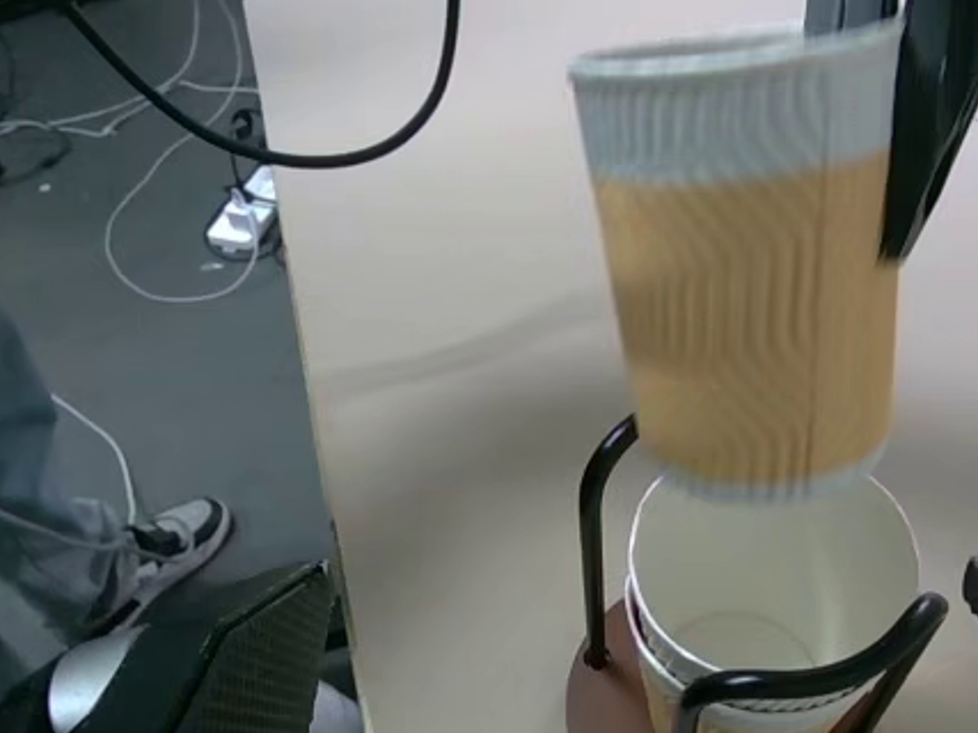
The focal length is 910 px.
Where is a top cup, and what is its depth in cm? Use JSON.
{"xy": [736, 145], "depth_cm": 15.0}
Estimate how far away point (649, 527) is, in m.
0.251
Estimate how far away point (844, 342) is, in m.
0.174
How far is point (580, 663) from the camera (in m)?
0.322
